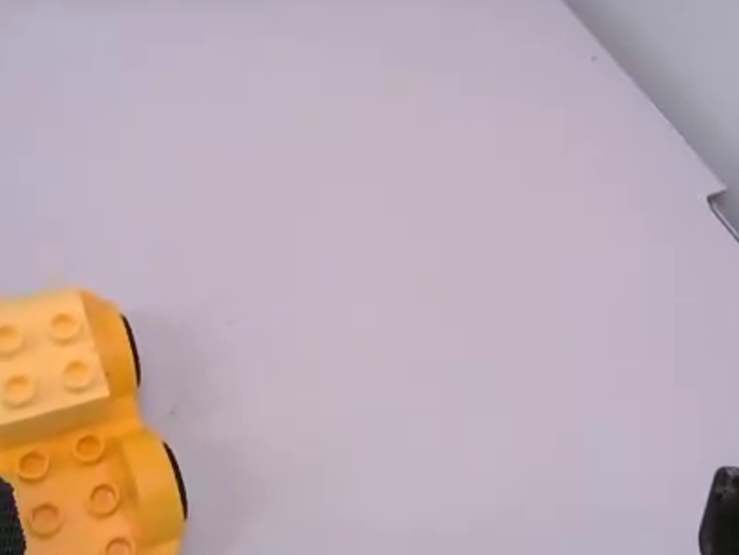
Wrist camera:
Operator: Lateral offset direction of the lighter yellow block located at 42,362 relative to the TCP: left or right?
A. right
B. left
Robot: B.
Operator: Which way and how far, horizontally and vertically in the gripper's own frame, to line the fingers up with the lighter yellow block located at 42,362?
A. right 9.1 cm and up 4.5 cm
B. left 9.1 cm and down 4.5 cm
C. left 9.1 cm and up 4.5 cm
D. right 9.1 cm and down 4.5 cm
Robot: B.
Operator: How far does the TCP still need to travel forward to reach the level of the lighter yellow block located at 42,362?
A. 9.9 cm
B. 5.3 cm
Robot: A.
